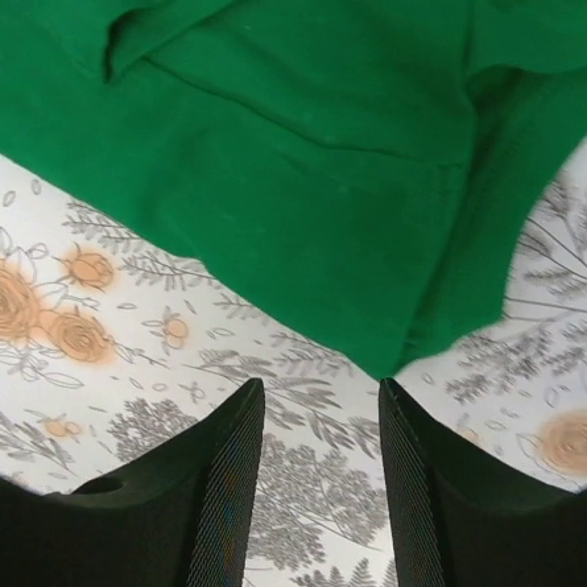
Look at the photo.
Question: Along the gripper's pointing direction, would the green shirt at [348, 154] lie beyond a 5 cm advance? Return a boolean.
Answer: True

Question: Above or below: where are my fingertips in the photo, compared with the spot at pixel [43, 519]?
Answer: Above

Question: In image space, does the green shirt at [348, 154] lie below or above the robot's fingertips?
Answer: Above

